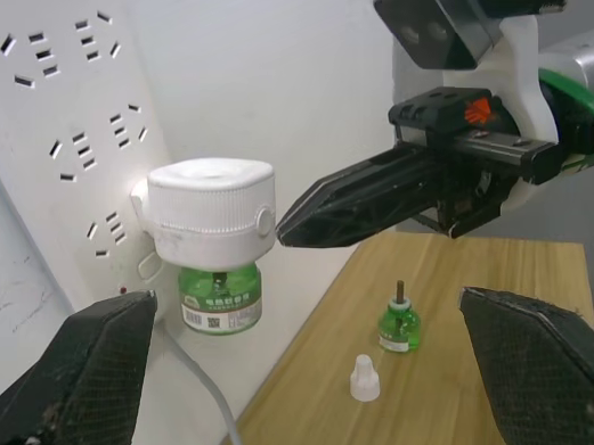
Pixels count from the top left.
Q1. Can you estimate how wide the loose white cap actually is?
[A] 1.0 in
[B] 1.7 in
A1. [A] 1.0 in

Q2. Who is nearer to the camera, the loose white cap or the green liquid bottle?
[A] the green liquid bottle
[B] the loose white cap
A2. [A] the green liquid bottle

